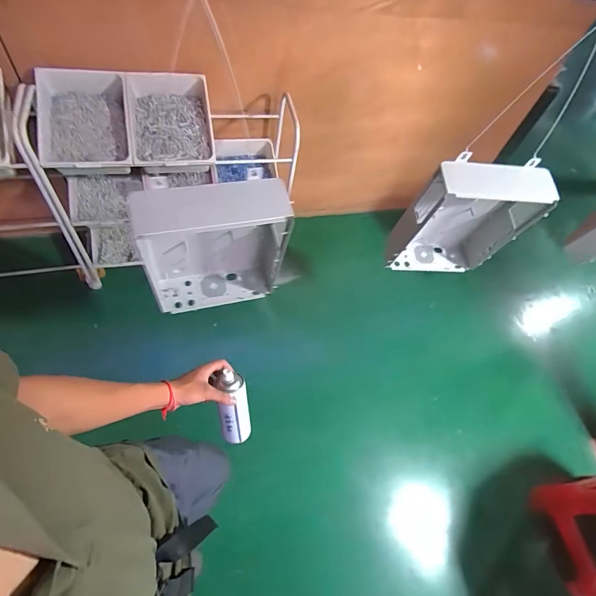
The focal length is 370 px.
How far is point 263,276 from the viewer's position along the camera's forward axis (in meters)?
1.155

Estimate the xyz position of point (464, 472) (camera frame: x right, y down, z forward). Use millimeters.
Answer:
(699, 734, 1557)

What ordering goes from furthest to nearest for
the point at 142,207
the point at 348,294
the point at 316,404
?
the point at 348,294 → the point at 316,404 → the point at 142,207

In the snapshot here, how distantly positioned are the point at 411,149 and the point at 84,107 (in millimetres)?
1540

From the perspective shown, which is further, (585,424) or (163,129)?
(585,424)

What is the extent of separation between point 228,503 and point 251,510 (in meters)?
0.093

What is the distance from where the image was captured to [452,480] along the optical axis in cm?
155.2

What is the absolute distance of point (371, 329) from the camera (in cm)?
185.3

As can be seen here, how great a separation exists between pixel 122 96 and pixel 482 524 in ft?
6.919

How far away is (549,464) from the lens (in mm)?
1748

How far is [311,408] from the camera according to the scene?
167.0cm

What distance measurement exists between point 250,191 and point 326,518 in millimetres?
1277

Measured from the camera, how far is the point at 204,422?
1.535 m

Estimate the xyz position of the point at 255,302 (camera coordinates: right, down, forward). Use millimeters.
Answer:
(-210, 22, 1851)

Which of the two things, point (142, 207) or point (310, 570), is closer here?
point (142, 207)

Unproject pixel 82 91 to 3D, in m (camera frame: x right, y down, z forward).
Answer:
(-0.769, -0.737, 1.327)

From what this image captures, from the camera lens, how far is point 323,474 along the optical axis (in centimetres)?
153.5

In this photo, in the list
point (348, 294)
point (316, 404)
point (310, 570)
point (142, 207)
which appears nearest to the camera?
point (142, 207)

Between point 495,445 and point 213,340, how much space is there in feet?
4.419

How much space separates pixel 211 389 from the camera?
0.722 metres

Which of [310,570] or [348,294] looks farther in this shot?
[348,294]

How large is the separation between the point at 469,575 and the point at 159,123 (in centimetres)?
202.1

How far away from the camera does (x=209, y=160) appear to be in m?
1.351
